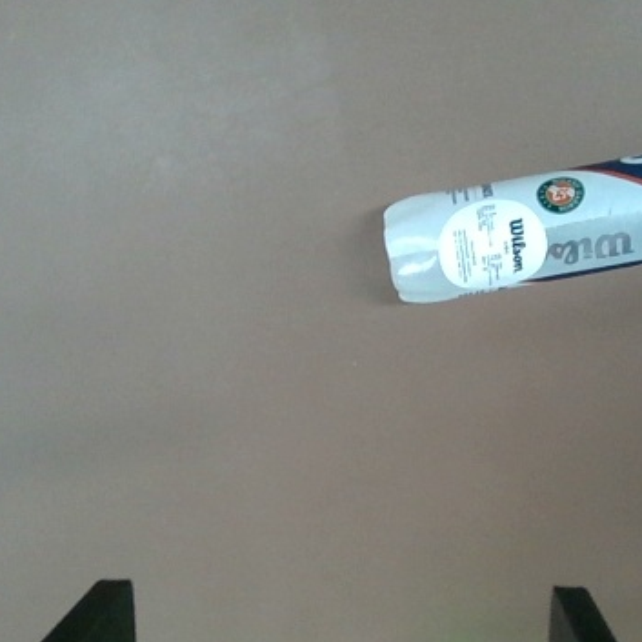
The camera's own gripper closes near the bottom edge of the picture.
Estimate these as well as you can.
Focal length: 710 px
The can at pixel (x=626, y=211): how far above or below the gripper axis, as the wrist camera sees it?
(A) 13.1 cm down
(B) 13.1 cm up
(B)
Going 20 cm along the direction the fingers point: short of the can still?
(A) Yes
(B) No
(A)
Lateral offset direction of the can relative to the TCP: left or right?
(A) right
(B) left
(A)
